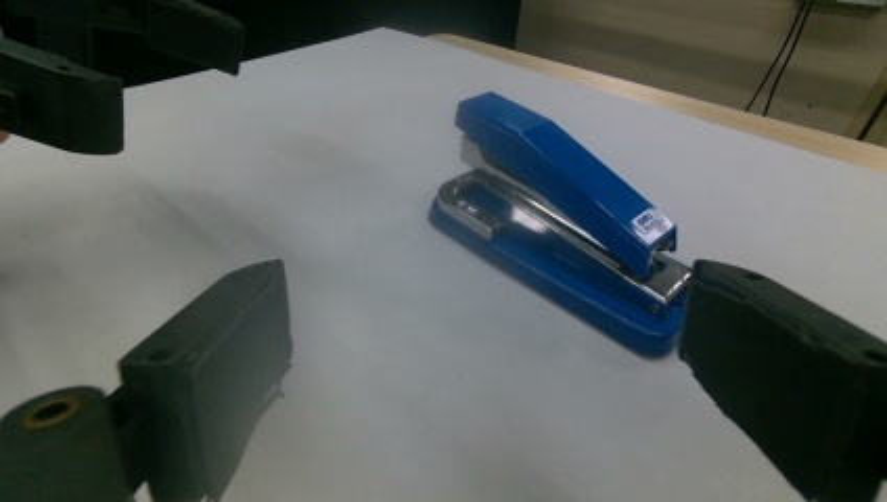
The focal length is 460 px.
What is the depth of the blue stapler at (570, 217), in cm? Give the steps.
Real span ≈ 5.9 cm
Edges: (529, 283), (604, 165)
Span in pixels = √((604 - 529)² + (283 - 165)²) = 140 px
Distance = focal length · real span / span in pixels = 460 · 5.9 / 140 = 19.4 cm
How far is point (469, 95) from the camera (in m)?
0.380
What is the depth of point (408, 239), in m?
0.230
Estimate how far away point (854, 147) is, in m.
0.349
